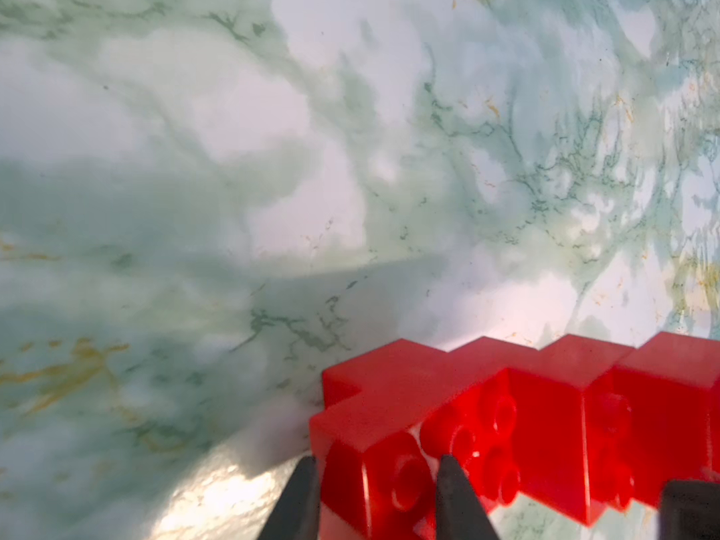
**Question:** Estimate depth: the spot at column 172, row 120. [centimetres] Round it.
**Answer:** 10

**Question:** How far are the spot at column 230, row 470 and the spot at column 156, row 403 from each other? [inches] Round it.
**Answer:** 1

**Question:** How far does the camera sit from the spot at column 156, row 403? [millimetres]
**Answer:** 100

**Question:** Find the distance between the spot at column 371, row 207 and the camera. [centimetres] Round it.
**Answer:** 13

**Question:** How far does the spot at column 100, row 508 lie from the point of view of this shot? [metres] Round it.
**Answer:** 0.10

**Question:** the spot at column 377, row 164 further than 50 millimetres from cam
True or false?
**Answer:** true

